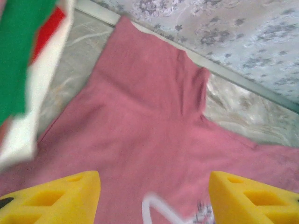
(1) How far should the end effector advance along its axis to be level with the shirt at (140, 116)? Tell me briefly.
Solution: Approximately 5.9 inches.
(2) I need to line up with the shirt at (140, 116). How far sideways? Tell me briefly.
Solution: About 0.7 inches left, I think.
